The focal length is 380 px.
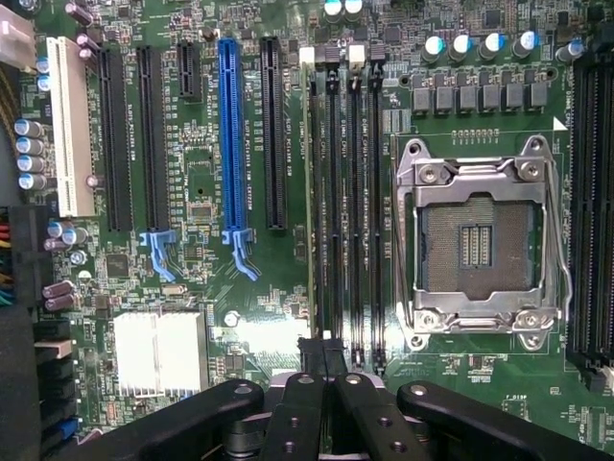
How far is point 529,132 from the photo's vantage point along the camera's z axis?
0.177 m

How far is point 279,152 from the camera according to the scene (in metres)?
0.185

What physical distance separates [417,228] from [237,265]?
0.289ft

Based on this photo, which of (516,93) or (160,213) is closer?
(516,93)

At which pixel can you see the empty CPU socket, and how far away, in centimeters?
[476,244], 18.0 centimeters

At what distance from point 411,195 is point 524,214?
54 millimetres

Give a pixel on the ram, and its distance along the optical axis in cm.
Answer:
[311,192], 18.7 cm

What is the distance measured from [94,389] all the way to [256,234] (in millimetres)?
127

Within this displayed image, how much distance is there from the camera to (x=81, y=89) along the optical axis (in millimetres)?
189

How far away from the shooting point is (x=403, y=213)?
183 mm

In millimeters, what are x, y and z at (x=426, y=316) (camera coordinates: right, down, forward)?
(59, 40, 184)

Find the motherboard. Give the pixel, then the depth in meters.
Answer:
[192,126], 0.191 meters

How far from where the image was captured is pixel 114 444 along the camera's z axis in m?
0.075

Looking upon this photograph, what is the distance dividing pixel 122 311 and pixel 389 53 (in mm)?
190

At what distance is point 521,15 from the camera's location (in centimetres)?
17.3

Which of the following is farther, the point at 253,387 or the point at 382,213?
the point at 382,213

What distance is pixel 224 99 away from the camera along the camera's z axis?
181mm

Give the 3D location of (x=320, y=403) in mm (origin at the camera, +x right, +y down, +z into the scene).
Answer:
(4, 42, 94)

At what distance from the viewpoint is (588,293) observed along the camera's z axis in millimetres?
178
